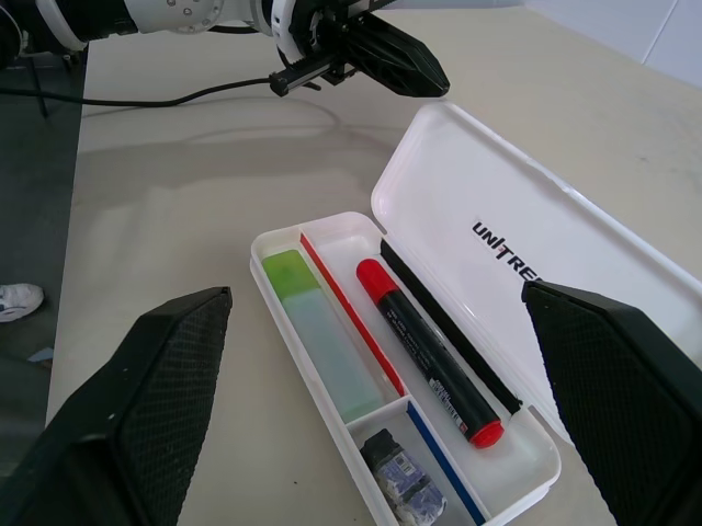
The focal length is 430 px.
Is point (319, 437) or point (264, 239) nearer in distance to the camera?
point (319, 437)

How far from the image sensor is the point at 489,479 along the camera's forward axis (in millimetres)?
193

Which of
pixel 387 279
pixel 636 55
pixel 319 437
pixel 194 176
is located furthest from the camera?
pixel 636 55

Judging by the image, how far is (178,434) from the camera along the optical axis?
0.07 m

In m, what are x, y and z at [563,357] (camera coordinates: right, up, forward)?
(0.043, -0.018, 0.085)

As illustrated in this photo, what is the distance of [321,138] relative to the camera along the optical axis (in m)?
0.39

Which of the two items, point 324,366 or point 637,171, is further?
point 637,171

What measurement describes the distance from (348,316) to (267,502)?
102 mm

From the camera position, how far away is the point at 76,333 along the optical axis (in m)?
0.23

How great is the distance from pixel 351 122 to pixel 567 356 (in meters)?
0.37

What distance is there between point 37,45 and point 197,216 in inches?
5.56

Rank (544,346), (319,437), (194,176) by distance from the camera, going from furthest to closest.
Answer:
(194,176) → (319,437) → (544,346)

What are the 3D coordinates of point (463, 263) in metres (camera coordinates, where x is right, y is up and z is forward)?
(0.064, 0.001, 0.237)

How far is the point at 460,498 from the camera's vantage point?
0.19 m

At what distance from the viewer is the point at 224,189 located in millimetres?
332

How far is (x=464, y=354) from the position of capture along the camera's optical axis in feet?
0.75

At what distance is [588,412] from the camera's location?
0.07 meters

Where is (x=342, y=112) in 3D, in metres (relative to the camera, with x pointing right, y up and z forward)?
(-0.003, 0.153, 0.430)

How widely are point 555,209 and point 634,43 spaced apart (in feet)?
2.06

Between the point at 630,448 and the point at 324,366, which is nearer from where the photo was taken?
the point at 630,448

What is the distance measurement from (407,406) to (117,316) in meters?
0.17

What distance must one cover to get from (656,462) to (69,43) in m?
0.35

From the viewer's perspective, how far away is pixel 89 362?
0.725ft
